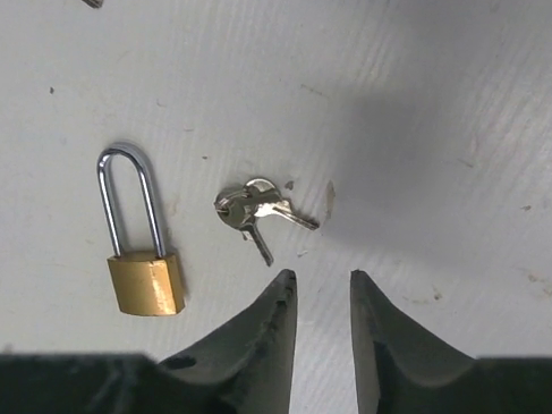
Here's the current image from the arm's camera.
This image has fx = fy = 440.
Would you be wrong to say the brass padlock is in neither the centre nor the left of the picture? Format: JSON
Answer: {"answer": "yes"}
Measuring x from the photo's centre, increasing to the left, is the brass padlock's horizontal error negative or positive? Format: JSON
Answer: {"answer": "positive"}
